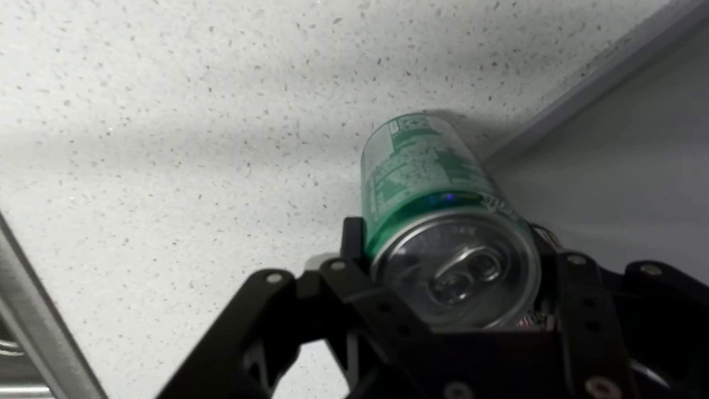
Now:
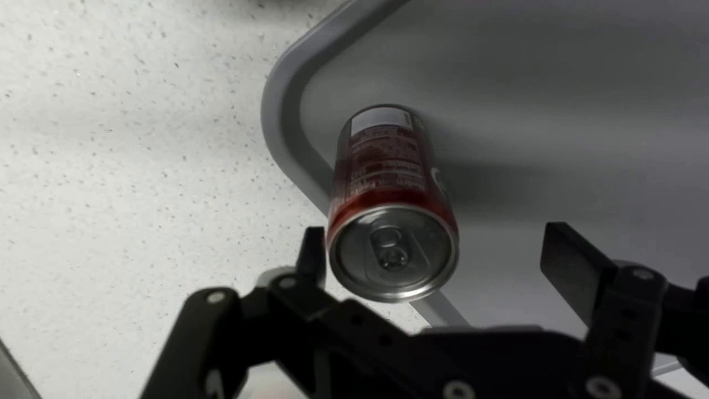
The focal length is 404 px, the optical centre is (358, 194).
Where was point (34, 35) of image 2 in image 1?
[204, 195]
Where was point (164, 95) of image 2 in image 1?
[311, 231]
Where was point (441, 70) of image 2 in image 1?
[571, 189]
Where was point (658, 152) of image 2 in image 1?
out of view
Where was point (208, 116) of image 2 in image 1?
hidden
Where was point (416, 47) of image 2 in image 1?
[547, 173]
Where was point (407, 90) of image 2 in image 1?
[538, 208]
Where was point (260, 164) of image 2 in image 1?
hidden
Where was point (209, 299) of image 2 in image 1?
on the gripper
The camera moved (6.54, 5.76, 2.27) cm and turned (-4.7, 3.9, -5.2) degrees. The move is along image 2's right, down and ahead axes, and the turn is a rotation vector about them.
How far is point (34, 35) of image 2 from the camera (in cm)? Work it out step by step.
Same point in image 1: (204, 195)
Lens distortion: small
Corrected for the turn = (204, 195) rotated by (4.7, -3.9, 5.2) degrees = (173, 146)
Shift in x = 173 - 34 = 139 px
Pixels from centre = 173 - 358 = -185 px
Depth = (focal length * move right - pixels from centre * move ahead) / shift = (404 * 6.54 - (-185) * 2.27) / 139 = (2642.16 - (-419.95)) / 139 = 3062.11 / 139 = 22.0 cm
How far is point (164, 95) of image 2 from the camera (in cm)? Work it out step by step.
Same point in image 1: (311, 231)
Lens distortion: small
Corrected for the turn = (311, 231) rotated by (4.7, -3.9, 5.2) degrees = (281, 192)
Shift in x = 281 - 164 = 117 px
Pixels from centre = 281 - 358 = -77 px
Depth = (focal length * move right - pixels from centre * move ahead) / shift = (404 * 6.54 - (-77) * 2.27) / 117 = (2642.16 - (-174.79)) / 117 = 2816.95 / 117 = 24.1 cm
